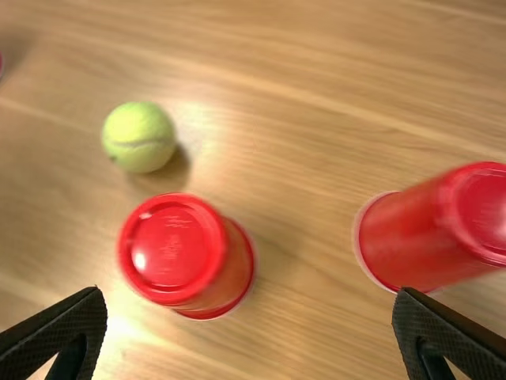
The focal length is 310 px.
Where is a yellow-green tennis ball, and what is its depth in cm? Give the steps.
Pixel: (137, 132)
Edges: (102, 137), (175, 137)
Apparent span = 175 − 102 = 73 px
True span ≈ 6.1 cm
Distance from the camera = focal length × true span ÷ apparent span = 310 × 6.1 ÷ 73 = 25.9 cm
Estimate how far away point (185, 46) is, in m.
0.357
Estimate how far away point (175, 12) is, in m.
0.374
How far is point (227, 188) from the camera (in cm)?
30.2
